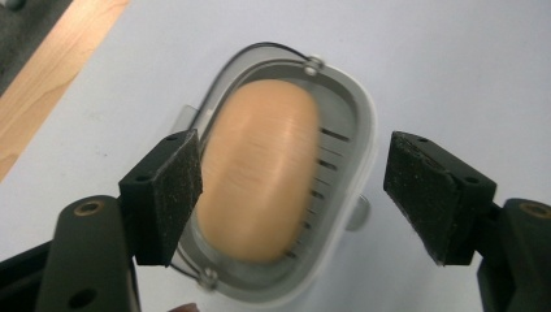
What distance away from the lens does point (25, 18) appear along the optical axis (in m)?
0.86

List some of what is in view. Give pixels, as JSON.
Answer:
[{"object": "clear dish", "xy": [354, 130]}, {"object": "tan soap-like bar", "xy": [260, 176]}]

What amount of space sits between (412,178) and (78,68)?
26.5cm

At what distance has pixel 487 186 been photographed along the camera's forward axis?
0.227 feet

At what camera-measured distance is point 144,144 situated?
0.651 feet

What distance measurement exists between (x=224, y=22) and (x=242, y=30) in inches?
0.61

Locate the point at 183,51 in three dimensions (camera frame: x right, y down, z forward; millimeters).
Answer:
(-68, -77, 208)

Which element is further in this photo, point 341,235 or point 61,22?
point 61,22

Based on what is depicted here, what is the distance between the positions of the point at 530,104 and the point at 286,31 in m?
0.17

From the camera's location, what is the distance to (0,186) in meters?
0.20

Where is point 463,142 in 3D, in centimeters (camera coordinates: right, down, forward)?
(12.5, -0.9, 18.7)

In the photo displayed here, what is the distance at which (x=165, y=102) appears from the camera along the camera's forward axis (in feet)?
0.67

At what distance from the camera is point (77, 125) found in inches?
8.02

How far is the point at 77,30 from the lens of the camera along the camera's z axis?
0.792 ft

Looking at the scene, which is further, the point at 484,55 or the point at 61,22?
the point at 61,22

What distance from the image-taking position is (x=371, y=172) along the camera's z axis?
186 millimetres

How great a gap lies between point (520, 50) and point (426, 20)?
0.07 meters

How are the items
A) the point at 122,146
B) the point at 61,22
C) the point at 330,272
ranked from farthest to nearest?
the point at 61,22 > the point at 122,146 > the point at 330,272
